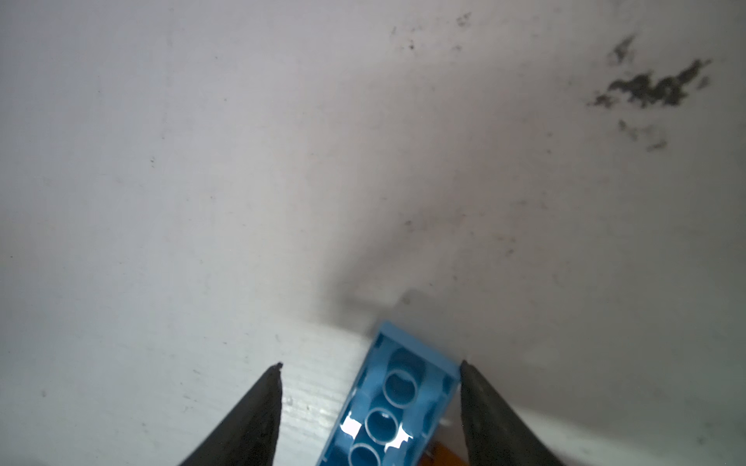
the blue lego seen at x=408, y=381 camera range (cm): 9.1
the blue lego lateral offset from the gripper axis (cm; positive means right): 1.4
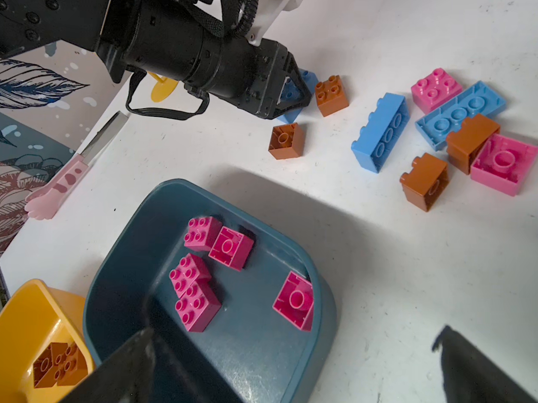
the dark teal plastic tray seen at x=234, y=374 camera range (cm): 25.3
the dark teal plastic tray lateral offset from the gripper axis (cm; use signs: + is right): -5.3
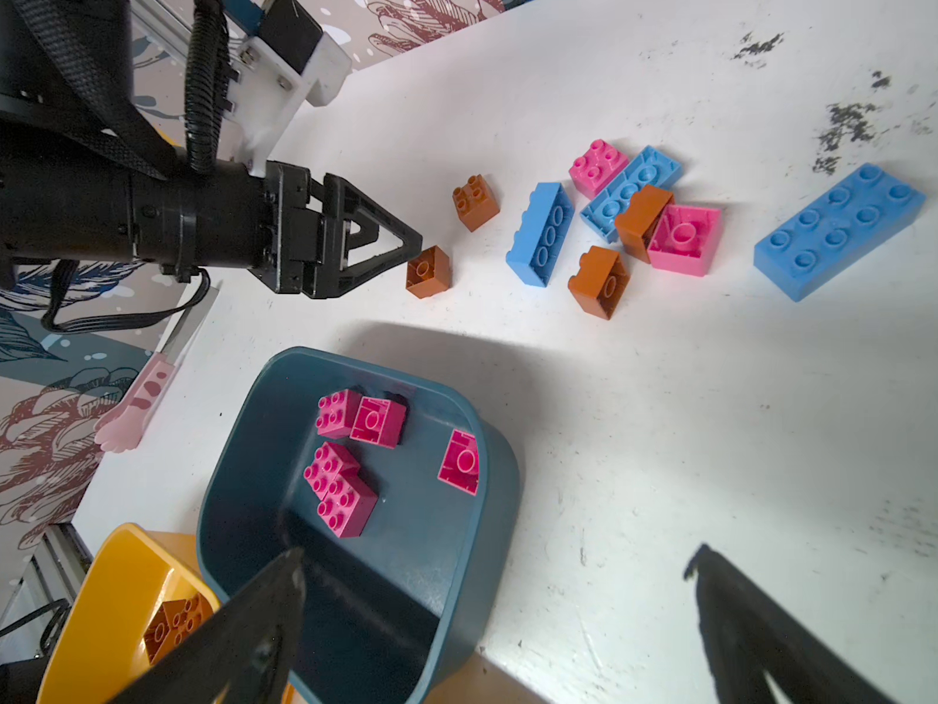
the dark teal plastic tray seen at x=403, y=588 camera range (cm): 26.8
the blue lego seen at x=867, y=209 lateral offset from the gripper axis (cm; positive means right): 17.9
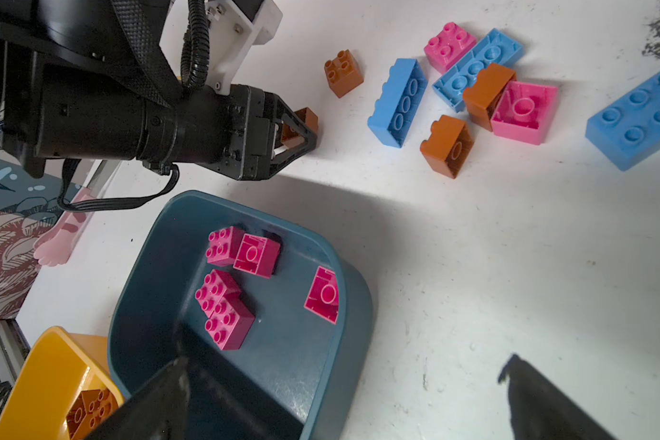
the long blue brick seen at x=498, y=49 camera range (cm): 25.5
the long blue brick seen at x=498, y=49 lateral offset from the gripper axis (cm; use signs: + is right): 12.1
